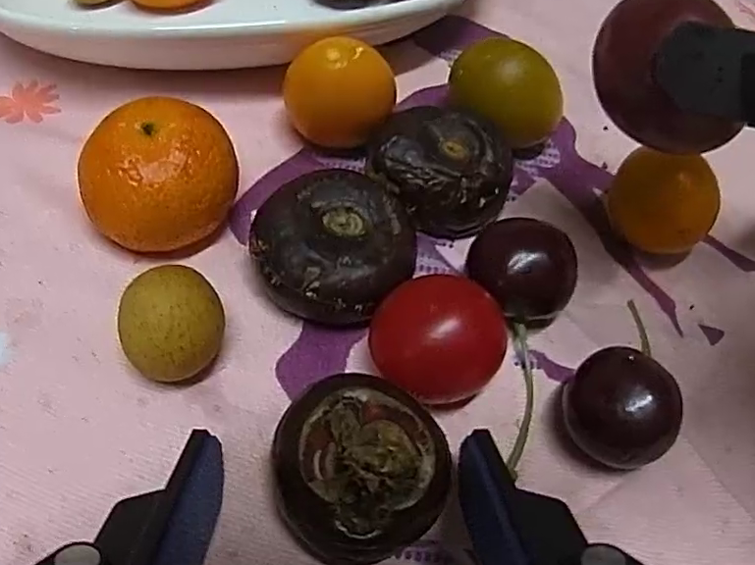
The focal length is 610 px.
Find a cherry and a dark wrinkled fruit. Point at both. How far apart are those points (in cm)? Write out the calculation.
Cherry: at (622, 408), depth ≈ 12.1 cm
Dark wrinkled fruit: at (362, 482), depth ≈ 11.0 cm
Difference across the image ≈ 5.9 cm
Depth difference = 12.1 - 11.0 = 1.1 cm
Straight-line distance = √(difference across the image² + depth difference²) = √(5.9² + 1.1²) = 6.0 cm
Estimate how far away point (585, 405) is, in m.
0.125
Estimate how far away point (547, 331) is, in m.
0.158
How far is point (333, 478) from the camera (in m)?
0.111
